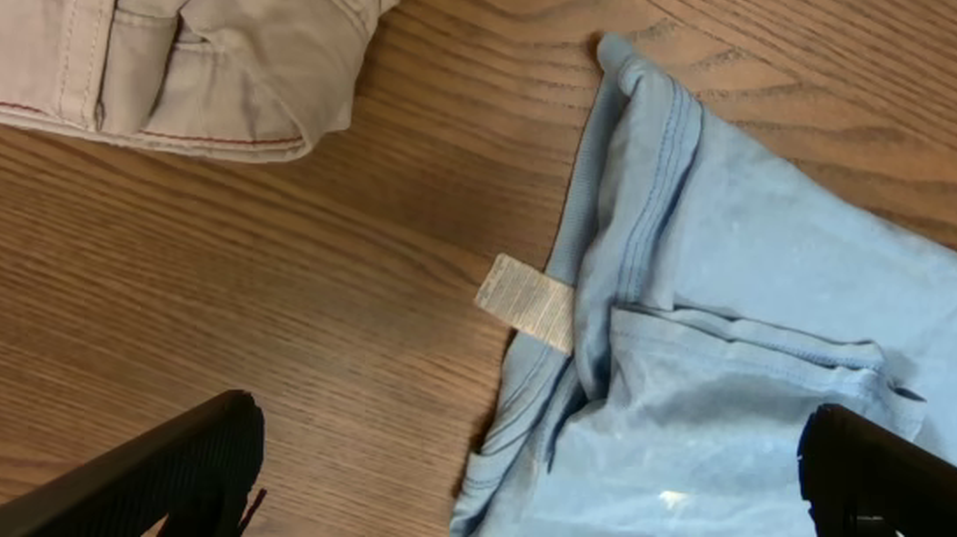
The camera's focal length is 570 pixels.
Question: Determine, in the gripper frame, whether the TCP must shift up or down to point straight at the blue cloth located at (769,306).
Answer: down

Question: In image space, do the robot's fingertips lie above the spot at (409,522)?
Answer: yes

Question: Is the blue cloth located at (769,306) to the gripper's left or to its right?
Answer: right

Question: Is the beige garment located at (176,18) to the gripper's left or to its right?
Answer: left

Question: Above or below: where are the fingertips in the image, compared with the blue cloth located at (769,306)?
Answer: below

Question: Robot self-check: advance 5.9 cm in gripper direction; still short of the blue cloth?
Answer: yes

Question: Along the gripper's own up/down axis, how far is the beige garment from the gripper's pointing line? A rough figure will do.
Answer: 5 cm up

